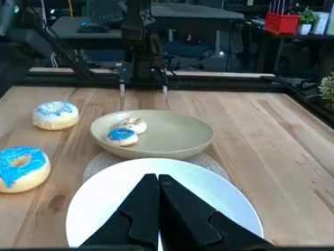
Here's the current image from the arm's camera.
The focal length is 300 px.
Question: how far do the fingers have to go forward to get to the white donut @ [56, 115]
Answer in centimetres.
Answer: The white donut @ [56, 115] is 40.8 centimetres ahead.

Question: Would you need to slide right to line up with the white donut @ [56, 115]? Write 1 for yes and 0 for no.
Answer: 0

